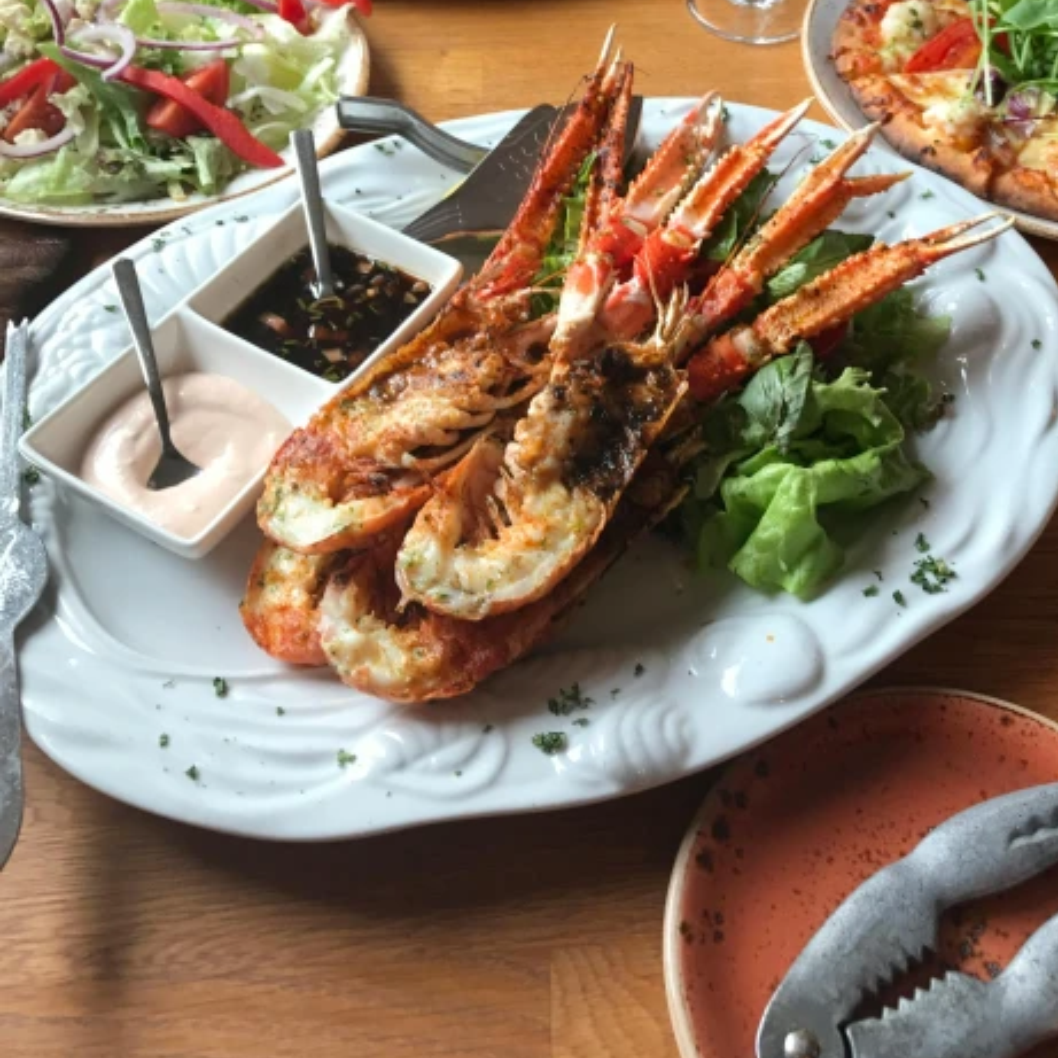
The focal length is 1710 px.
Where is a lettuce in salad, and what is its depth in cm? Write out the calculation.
Pixel: (811, 439)
Edge pixels: (737, 572), (898, 292)
Size in the image = √((898 - 737)² + (572 - 292)²) = 323 px
True size ≈ 10.2 cm
Distance from the camera = focal length · true size / size in the image = 1710 · 10.2 / 323 = 54.0 cm
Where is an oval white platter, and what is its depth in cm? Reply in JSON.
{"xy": [625, 632], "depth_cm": 52.3}
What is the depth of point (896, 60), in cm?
75.8
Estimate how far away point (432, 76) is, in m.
0.752
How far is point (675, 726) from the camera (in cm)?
48.2
